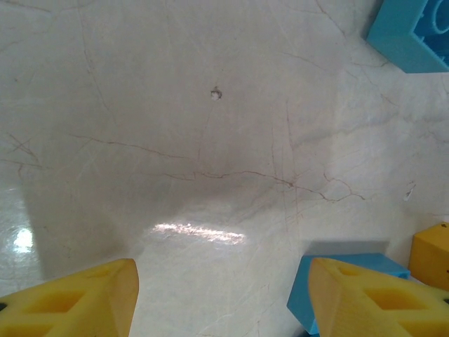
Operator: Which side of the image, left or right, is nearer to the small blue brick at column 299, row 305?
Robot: right
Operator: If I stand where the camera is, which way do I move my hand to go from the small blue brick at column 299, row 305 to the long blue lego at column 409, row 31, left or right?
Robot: right
